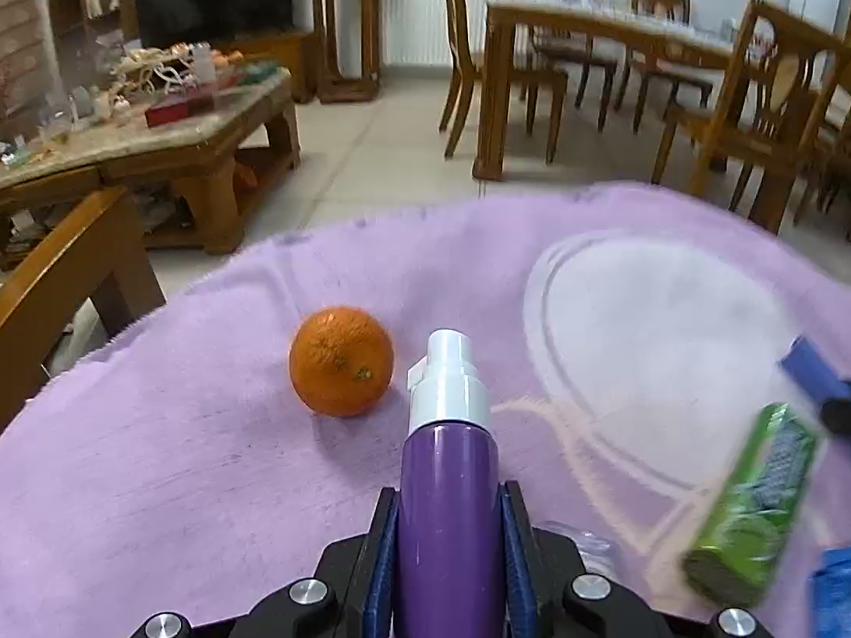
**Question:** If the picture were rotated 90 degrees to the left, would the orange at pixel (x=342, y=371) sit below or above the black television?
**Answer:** Above.

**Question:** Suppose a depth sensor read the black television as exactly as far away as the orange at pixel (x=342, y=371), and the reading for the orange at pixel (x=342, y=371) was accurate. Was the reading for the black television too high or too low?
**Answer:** Too low.

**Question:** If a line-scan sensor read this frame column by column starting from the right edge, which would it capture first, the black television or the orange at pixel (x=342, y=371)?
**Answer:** The orange.

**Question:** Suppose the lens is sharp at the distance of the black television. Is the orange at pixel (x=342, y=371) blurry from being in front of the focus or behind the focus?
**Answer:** In front of the focus.

